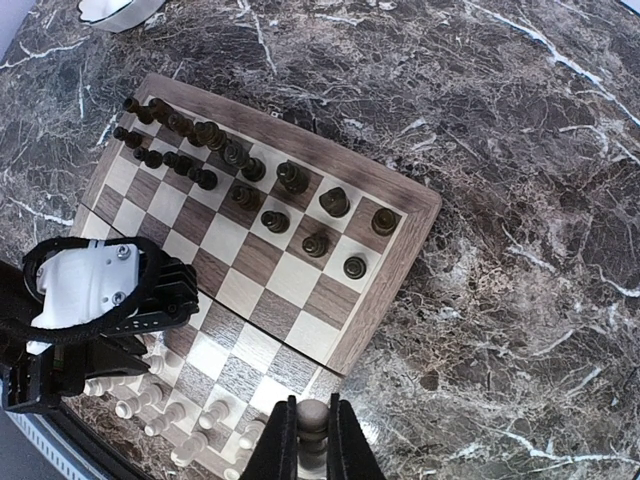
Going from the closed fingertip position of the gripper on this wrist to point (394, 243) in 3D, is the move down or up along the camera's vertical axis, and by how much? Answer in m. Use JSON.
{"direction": "up", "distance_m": 0.050}

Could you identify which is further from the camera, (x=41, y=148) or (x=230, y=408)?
(x=41, y=148)

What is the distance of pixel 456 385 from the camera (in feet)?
0.776

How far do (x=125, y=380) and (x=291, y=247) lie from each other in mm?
193

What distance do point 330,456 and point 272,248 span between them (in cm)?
18.5

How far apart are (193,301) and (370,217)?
133 mm

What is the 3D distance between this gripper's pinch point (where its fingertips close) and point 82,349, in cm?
13.9

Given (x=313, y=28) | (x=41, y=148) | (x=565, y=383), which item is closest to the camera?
(x=565, y=383)

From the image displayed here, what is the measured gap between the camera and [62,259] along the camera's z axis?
144 millimetres

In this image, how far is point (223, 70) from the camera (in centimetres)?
29.0

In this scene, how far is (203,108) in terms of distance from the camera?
0.263 metres

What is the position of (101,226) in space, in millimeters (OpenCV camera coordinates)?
(-191, -13, 275)

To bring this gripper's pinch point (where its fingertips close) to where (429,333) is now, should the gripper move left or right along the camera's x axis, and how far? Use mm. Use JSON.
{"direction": "right", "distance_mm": 90}

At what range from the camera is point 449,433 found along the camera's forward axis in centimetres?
23.4

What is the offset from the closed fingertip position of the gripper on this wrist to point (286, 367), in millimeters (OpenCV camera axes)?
(-18, 39, 142)

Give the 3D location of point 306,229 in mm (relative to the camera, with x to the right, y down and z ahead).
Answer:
(-3, -8, 240)

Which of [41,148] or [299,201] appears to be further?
[41,148]

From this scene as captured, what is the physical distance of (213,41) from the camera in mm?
296

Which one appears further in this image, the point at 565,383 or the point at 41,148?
the point at 41,148

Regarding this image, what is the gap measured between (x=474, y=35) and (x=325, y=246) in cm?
23.6

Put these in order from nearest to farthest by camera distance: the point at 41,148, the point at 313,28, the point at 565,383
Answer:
the point at 565,383, the point at 313,28, the point at 41,148

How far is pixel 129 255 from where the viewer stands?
0.473 ft

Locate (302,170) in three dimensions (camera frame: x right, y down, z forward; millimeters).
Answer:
(-6, -50, 244)

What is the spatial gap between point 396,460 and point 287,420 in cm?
22.7

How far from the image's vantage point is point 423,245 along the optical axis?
24.9 cm

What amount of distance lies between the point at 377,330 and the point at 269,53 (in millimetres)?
258

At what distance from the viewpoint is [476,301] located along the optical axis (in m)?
0.239
